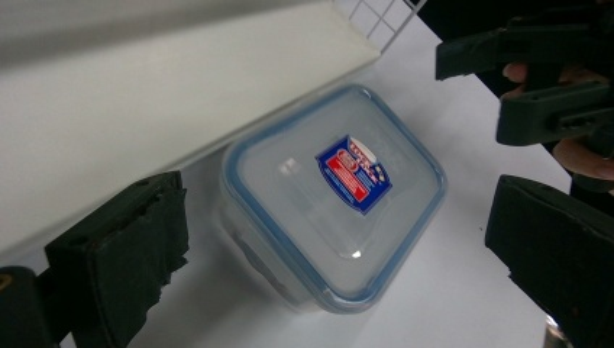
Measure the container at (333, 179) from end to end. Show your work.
Actual size ≈ 9.2 cm
Opposite edges: (265, 127), (397, 270)
Size in the image = √((397 - 265)² + (270 - 127)²) = 195 px
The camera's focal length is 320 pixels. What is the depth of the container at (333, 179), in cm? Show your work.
Depth = focal length × actual size / size in the image = 320 × 9.2 / 195 = 15.1 cm
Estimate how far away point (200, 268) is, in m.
0.16
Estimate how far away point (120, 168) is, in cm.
14.9
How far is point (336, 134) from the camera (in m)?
0.17
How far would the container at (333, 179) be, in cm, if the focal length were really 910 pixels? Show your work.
Depth = focal length × actual size / size in the image = 910 × 9.2 / 195 = 42.9 cm
